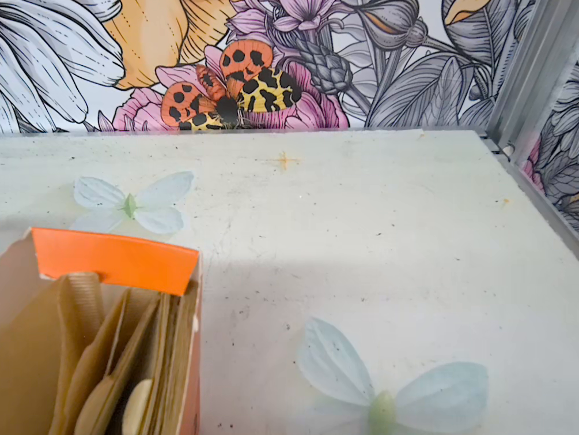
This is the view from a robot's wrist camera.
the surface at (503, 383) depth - 22 cm
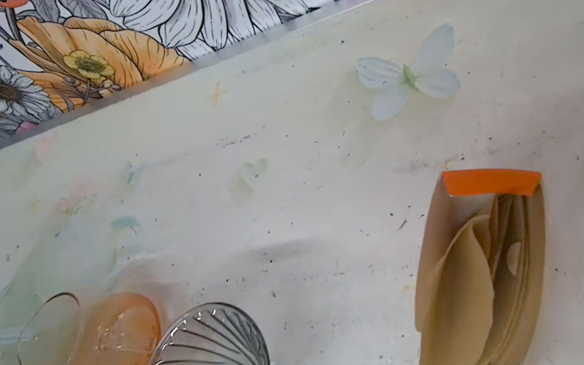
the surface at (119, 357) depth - 41 cm
